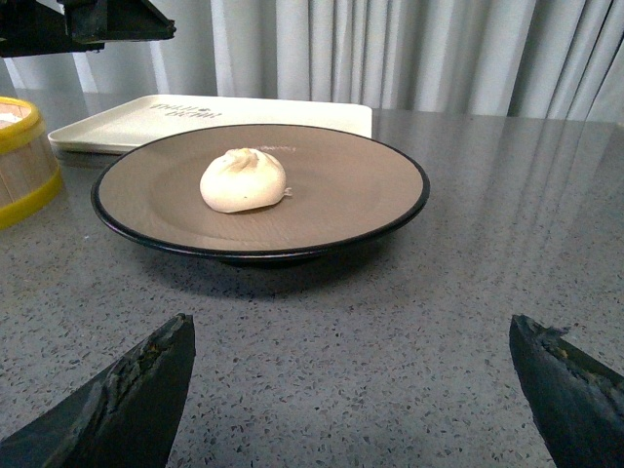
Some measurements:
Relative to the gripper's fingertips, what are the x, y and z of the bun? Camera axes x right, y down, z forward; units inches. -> -2.1, -2.4, 5.9
